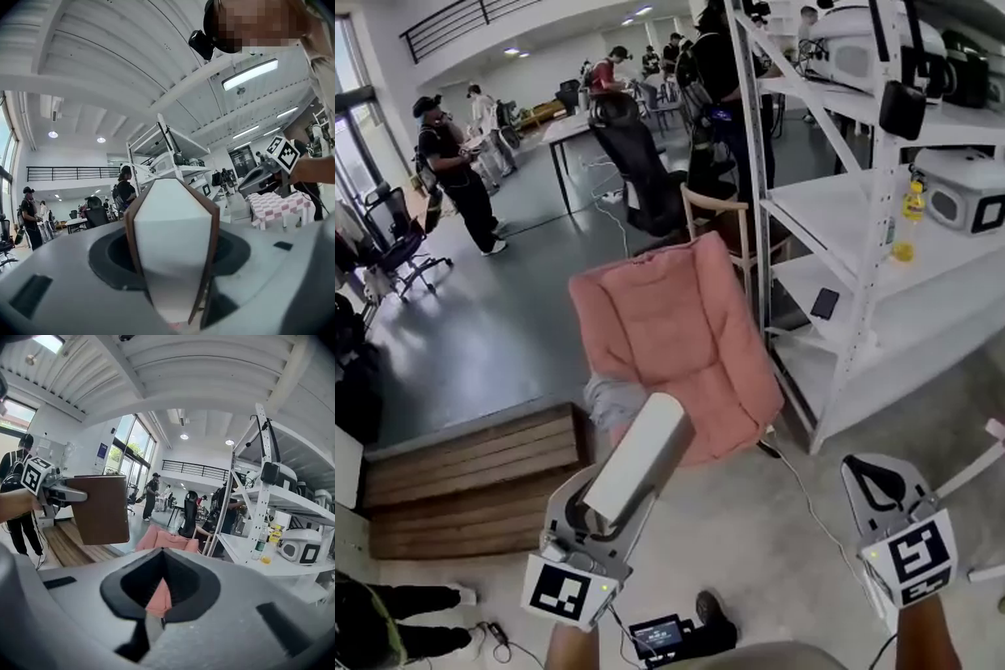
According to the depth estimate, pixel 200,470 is 6.05 metres from the camera.
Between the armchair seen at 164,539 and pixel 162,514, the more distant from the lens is pixel 162,514.
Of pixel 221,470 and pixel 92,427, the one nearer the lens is pixel 92,427.
